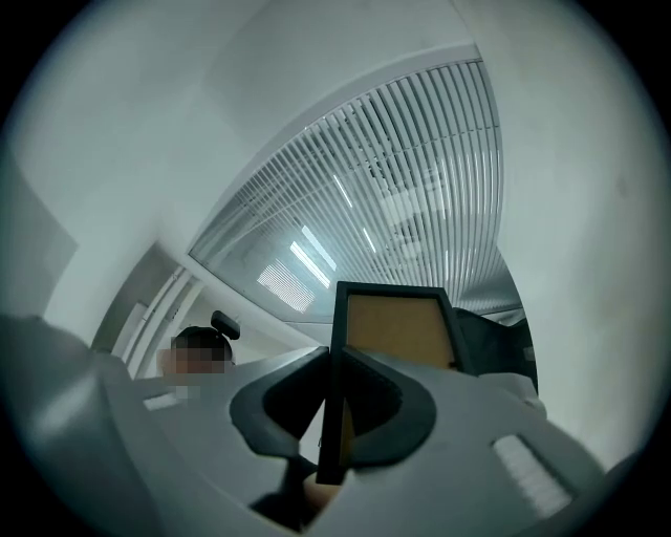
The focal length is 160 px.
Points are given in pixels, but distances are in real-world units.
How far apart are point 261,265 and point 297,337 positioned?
1488 millimetres

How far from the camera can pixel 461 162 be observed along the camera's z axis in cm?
28.6

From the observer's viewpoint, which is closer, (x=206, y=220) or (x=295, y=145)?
(x=295, y=145)

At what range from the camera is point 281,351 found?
8.748ft

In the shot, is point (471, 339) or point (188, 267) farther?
point (188, 267)

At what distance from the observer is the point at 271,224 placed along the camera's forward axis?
0.59 metres

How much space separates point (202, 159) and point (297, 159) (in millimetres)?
339

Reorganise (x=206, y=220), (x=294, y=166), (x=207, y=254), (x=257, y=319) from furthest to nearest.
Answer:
(x=257, y=319) → (x=207, y=254) → (x=206, y=220) → (x=294, y=166)

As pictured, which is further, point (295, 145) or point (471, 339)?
point (471, 339)

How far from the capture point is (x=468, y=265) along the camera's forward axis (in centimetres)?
51.5

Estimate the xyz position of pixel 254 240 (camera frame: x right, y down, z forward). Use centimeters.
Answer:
(-38.1, -12.0, 68.9)

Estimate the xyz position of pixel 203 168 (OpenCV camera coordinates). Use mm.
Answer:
(-452, -337, 398)

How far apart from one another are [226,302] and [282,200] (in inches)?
61.87

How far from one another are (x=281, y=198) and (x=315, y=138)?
0.23 m

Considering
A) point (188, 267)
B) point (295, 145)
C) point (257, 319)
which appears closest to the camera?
point (295, 145)

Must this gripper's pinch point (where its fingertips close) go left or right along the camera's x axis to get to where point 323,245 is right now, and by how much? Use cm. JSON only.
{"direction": "left", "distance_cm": 4.1}

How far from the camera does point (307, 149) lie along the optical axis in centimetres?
36.2

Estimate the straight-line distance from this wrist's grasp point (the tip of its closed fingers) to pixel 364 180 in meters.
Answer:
0.42

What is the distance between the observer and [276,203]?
1.694 feet

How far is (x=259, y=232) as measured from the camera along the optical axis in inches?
25.16

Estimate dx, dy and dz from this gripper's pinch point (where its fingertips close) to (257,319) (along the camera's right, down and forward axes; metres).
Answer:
(-0.953, 0.600, 1.670)

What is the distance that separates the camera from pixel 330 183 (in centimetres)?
42.6

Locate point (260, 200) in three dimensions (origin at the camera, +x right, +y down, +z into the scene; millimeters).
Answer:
(-270, -236, 516)

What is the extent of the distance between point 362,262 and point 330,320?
0.75m

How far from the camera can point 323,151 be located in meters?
0.36

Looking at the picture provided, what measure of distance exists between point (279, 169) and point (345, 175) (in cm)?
20.1

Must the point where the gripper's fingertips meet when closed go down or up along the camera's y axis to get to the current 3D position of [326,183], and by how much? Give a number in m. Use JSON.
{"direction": "up", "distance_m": 0.296}
